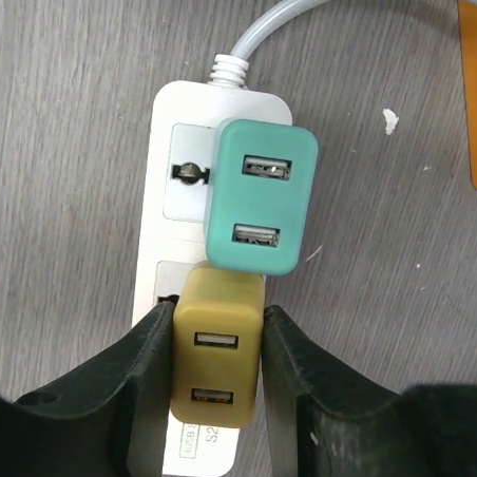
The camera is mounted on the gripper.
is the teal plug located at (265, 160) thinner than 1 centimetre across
No
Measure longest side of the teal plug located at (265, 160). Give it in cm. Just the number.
3.9
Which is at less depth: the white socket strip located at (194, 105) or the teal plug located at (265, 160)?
teal plug
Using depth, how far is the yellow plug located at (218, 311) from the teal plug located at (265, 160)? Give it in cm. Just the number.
4.1
